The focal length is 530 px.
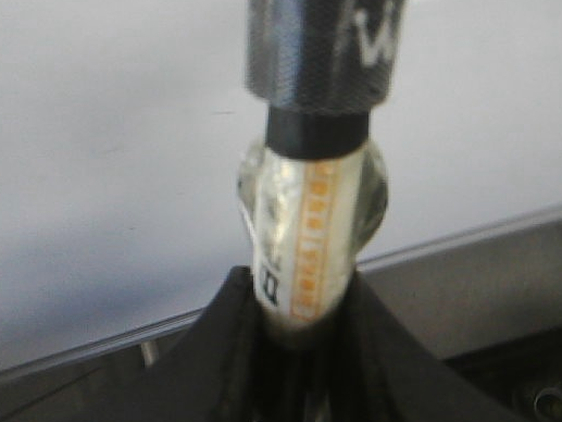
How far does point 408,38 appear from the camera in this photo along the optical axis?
207mm

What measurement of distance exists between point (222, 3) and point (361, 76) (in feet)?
0.407

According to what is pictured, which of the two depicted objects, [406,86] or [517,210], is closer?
[406,86]

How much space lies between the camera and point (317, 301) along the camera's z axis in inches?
3.69

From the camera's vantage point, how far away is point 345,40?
0.067m

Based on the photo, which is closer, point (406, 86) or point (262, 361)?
point (262, 361)

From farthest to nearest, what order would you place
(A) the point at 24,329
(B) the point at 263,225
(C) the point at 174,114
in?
(A) the point at 24,329 → (C) the point at 174,114 → (B) the point at 263,225

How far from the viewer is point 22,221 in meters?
0.246

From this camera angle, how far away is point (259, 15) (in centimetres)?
7.0

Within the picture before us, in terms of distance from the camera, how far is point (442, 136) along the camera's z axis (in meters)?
0.261

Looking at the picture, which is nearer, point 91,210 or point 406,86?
point 406,86

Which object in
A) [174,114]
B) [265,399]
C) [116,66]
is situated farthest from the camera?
[174,114]

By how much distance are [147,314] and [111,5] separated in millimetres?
213

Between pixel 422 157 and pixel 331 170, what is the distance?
204 mm

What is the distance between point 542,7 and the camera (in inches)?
8.17

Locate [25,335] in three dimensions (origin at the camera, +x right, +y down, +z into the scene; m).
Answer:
(-0.151, 0.073, 0.328)

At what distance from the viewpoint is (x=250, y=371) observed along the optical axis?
3.55 inches

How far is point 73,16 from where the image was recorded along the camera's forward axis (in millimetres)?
173

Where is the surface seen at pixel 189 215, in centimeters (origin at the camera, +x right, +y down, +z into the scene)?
(-4.6, 0.2, 26.9)

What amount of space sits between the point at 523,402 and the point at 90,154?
0.820m

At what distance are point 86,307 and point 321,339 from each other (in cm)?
24.8

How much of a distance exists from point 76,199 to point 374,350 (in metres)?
0.192

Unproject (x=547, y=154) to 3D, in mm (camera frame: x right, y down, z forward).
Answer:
(148, -31, 293)
